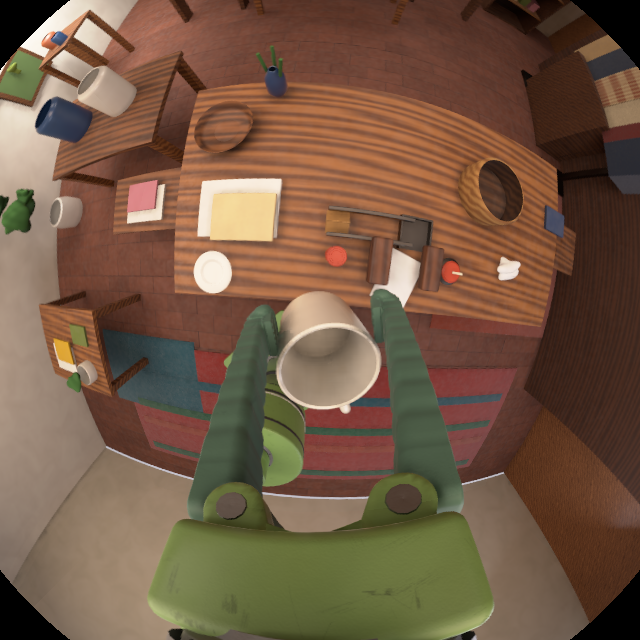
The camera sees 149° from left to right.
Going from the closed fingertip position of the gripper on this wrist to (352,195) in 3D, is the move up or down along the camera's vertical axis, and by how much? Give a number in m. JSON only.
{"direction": "up", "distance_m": 0.487}

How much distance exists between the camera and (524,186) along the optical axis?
2.694 feet

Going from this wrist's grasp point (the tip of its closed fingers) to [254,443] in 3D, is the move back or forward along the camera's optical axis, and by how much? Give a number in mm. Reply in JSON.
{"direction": "back", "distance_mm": 140}

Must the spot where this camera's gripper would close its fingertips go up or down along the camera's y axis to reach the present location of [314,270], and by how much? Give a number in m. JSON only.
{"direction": "up", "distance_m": 0.195}

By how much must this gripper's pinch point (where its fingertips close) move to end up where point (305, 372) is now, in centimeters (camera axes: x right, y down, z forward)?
(-1.9, 5.9, 2.6)

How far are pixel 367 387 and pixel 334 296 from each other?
100 mm

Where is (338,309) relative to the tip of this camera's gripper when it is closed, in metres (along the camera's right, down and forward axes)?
(0.013, -0.007, -0.018)

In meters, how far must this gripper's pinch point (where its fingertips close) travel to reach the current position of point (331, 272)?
0.753

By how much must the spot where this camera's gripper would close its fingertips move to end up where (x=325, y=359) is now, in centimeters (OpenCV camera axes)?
(0.3, 4.9, 5.4)

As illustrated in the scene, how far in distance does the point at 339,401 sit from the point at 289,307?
10.8 centimetres

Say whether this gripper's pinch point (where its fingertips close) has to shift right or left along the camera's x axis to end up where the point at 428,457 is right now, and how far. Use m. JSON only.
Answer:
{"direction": "right", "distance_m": 0.029}

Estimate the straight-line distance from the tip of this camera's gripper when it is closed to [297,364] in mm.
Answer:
65

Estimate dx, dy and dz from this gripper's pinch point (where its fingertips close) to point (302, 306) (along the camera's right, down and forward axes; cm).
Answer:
(-2.0, -1.1, -0.3)

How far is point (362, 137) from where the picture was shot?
0.795 metres

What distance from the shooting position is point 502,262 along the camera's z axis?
934 mm

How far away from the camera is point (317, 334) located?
0.282m

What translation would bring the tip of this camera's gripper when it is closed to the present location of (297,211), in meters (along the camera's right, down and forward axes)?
(-0.092, -0.421, 0.655)

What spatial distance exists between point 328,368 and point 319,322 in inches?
3.94

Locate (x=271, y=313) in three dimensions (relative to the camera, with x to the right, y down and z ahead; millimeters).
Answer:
(-44, -6, 218)

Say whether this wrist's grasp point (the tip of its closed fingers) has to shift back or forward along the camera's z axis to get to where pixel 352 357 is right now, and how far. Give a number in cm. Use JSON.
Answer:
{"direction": "forward", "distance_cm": 2.7}
